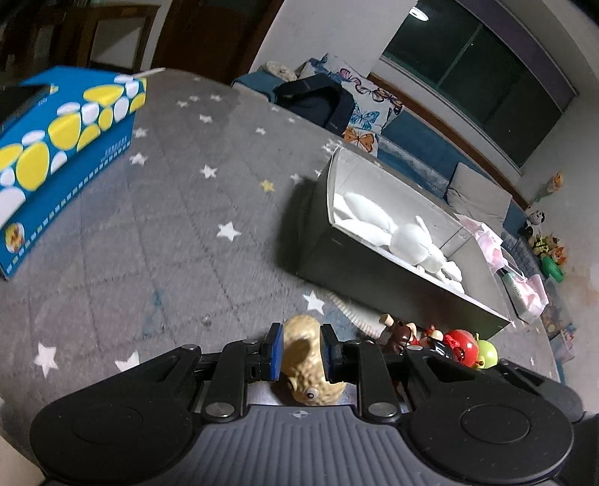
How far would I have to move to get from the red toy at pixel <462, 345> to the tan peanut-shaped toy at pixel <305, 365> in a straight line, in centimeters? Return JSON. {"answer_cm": 18.2}
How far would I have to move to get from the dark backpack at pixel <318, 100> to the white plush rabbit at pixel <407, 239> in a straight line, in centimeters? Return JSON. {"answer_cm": 113.1}
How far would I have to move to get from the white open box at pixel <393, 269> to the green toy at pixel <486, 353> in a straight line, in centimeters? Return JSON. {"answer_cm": 16.5}
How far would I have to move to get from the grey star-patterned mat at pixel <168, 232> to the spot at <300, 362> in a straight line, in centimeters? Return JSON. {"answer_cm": 16.4}
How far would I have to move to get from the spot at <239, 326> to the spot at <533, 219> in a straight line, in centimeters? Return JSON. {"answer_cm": 277.7}
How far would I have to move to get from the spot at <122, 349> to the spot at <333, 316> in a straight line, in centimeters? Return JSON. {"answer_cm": 18.3}
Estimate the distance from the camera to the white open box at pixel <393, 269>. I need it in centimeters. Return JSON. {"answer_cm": 23.6}
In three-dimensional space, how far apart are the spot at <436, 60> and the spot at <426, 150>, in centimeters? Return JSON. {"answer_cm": 114.1}
